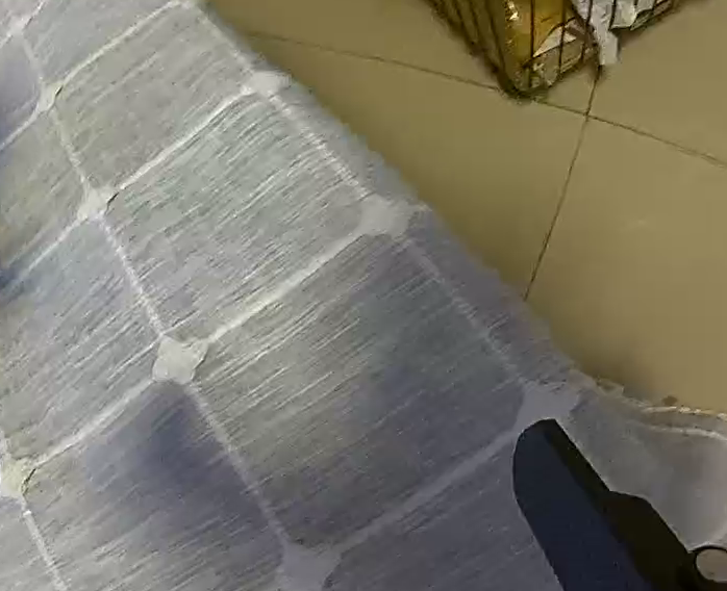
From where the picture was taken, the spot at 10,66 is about 25.8 centimetres away.
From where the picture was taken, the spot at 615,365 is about 47.7 centimetres away.
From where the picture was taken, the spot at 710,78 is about 51.4 centimetres away.
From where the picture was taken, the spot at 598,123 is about 53.0 centimetres away.
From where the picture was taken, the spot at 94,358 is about 19.2 centimetres away.
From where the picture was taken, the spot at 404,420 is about 16.5 centimetres away.
